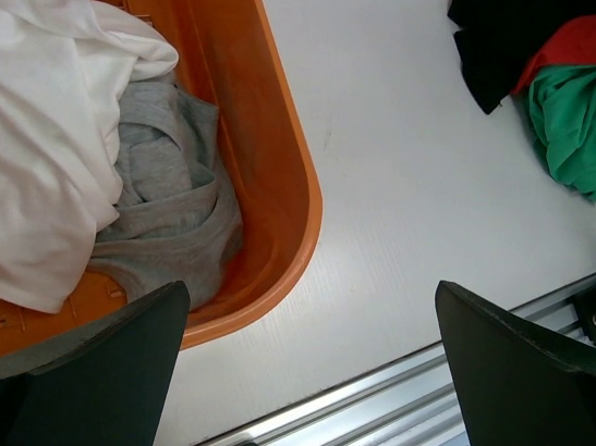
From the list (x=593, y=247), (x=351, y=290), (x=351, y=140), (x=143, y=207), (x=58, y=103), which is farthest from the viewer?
(x=593, y=247)

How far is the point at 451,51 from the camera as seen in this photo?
1.739 ft

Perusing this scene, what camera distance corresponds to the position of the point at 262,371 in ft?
1.207

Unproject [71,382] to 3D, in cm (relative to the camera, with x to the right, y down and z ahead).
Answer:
(-4.2, 3.0, 8.0)

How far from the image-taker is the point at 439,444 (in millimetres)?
403

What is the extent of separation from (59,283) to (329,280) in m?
0.226

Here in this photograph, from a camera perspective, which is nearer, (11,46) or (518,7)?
(11,46)

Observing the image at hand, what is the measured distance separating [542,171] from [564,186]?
0.042m

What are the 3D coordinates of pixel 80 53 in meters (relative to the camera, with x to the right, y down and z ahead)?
(-0.132, -0.103, 0.267)

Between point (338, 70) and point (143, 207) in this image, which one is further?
point (338, 70)

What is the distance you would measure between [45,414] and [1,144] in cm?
23.8

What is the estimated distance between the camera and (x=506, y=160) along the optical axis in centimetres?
52.0

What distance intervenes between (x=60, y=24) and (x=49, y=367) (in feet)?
0.855

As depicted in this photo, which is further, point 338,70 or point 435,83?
point 435,83

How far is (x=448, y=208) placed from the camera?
1.555 ft

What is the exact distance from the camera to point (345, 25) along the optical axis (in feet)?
1.588

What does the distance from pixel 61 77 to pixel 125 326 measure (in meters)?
0.215

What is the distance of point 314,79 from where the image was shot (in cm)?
45.4

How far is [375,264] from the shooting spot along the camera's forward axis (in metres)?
0.428

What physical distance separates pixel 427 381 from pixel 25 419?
0.407m

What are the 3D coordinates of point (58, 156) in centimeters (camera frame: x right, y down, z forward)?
(-13.9, -3.9, 25.3)

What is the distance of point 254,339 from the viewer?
14.66 inches

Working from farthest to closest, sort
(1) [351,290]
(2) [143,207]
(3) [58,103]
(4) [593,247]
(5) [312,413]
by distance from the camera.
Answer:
(4) [593,247]
(1) [351,290]
(5) [312,413]
(2) [143,207]
(3) [58,103]
